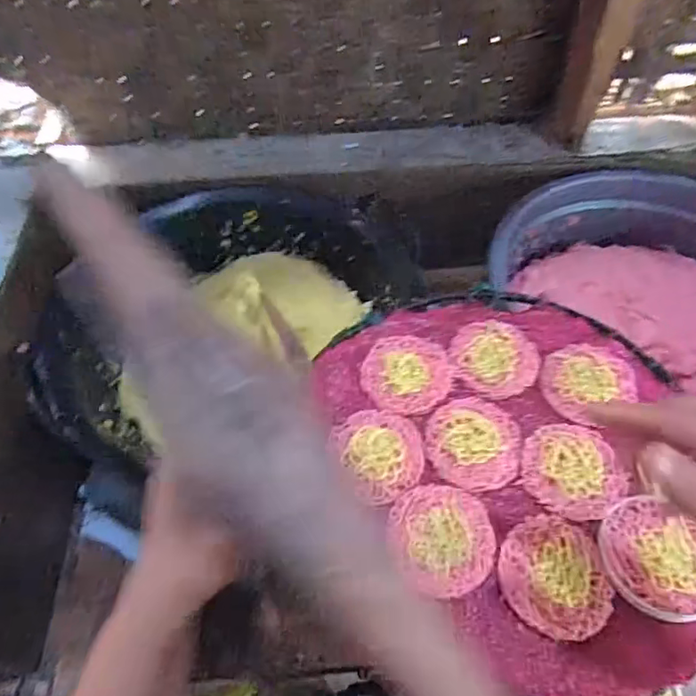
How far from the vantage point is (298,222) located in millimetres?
724

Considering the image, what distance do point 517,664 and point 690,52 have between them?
96.3cm

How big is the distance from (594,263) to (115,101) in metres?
0.768

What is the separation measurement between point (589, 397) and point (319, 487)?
1.112 feet

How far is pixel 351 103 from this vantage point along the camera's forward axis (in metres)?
0.860

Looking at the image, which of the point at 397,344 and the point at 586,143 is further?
the point at 586,143

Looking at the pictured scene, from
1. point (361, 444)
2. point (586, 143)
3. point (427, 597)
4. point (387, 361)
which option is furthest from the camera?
point (586, 143)

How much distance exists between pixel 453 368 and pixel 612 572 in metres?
0.200

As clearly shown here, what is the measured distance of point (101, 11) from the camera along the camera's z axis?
0.733 meters

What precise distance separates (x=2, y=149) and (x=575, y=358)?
3.062 feet

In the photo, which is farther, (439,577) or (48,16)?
(48,16)

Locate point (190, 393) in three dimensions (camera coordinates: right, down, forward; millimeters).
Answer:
(-65, 19, 220)

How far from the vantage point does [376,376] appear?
1.574ft

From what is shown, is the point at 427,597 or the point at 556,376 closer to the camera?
the point at 427,597

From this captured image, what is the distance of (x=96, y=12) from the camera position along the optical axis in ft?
2.413

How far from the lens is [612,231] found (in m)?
0.812

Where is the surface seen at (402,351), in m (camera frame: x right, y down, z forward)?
(0.051, 0.003, 0.498)

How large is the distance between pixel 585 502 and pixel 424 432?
134 mm

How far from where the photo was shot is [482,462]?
43.2cm

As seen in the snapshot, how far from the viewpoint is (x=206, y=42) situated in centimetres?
76.2

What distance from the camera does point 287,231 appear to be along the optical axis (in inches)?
28.87

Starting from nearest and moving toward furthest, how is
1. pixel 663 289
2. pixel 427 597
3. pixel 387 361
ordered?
pixel 427 597 < pixel 387 361 < pixel 663 289

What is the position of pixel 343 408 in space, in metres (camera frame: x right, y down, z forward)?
(-0.004, 0.054, 0.475)
